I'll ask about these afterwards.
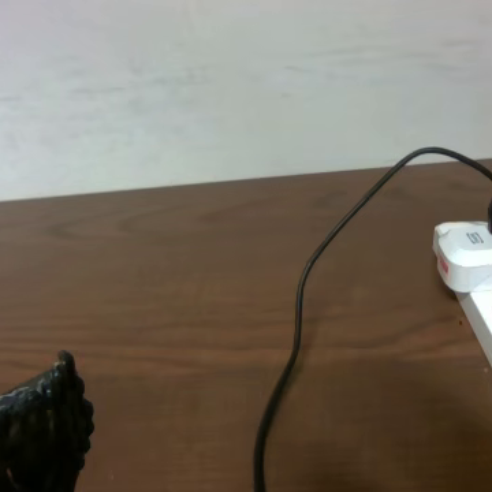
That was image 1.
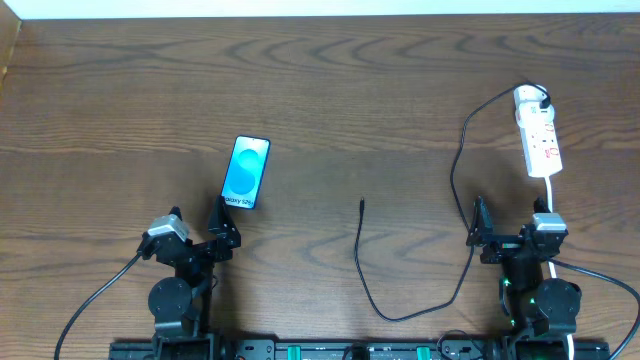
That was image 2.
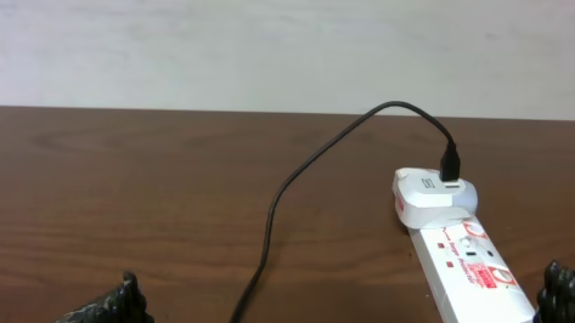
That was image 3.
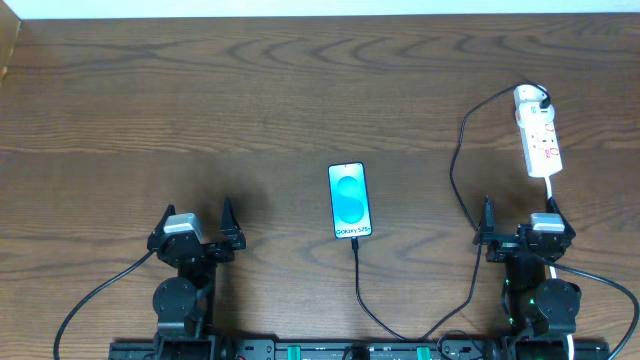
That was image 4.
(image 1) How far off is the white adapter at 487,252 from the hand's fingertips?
Around 273 millimeters.

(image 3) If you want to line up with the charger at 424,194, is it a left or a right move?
Right.

